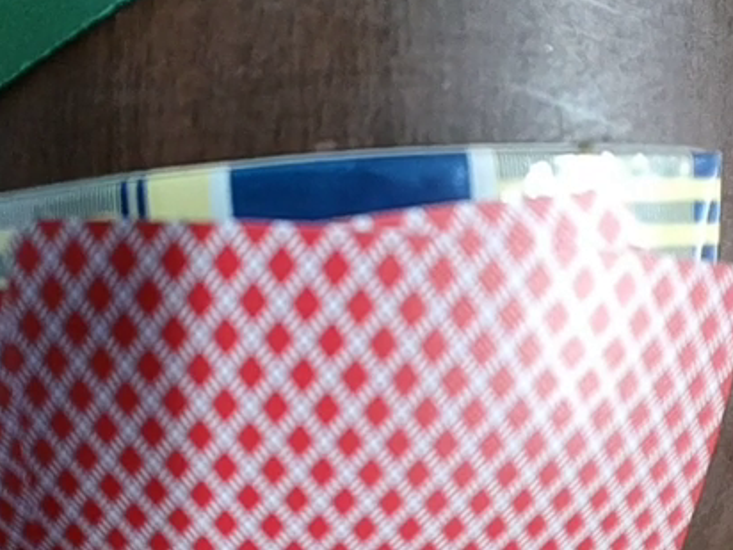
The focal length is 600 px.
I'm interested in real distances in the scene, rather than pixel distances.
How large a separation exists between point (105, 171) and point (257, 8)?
0.097ft

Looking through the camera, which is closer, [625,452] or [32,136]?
[625,452]

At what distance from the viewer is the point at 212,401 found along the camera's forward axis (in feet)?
0.143

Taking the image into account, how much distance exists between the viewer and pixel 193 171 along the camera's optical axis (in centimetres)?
5.7

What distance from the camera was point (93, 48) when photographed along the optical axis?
71 mm

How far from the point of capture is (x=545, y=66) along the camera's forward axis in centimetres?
7.8

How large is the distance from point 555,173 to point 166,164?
0.048m

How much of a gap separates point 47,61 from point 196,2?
0.022m

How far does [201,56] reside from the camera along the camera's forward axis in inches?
2.86

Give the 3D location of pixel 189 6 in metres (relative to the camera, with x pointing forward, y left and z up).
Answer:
(0.071, 0.022, 0.036)

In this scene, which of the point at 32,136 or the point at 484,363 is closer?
the point at 484,363

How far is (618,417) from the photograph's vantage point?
48 millimetres

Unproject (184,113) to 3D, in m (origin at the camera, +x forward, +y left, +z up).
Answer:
(0.074, 0.023, 0.021)

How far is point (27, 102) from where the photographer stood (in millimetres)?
71

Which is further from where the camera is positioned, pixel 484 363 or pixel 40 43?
pixel 40 43

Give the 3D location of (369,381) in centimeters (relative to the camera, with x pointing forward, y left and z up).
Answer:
(4.5, 0.0, -0.8)

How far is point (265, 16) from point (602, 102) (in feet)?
0.156

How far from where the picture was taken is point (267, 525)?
0.151ft

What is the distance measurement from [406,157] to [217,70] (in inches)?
1.22

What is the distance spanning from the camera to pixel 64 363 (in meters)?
0.042

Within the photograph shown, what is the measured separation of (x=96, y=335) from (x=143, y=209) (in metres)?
0.018
